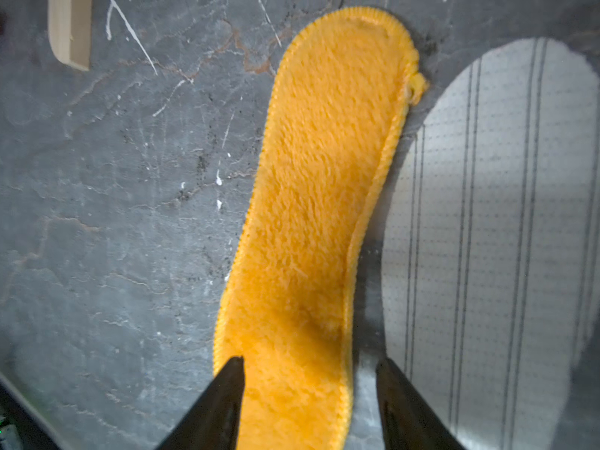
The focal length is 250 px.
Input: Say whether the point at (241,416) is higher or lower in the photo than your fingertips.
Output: lower
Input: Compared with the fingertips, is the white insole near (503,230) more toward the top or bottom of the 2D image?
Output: top
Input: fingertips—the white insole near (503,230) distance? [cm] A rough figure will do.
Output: 8
